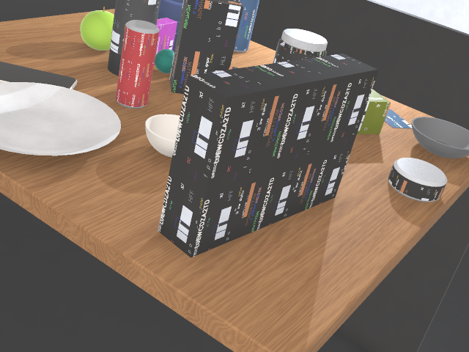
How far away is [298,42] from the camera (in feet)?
3.603

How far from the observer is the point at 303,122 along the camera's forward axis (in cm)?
75.3

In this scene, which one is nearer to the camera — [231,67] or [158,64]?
[231,67]

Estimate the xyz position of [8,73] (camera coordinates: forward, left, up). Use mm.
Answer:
(1030, 367, 166)

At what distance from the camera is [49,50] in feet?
3.870

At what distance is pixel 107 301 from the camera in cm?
173.6

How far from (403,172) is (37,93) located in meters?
0.573

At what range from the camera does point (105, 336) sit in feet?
5.325

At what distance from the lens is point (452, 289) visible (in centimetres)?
215.5

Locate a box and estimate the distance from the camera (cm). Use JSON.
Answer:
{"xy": [261, 146], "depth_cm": 71.2}

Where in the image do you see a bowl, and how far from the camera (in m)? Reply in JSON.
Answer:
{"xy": [442, 136], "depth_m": 1.203}

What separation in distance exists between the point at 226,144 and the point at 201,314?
0.178 m

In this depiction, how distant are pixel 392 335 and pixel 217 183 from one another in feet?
4.001

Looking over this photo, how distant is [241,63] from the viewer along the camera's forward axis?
135.8 centimetres

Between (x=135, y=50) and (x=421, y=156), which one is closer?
(x=135, y=50)

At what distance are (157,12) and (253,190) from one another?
19.88 inches

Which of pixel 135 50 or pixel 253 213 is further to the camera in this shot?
pixel 135 50

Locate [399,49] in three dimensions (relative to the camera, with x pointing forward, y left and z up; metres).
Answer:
(1.496, -0.388, 0.298)

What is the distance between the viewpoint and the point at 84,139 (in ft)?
2.945
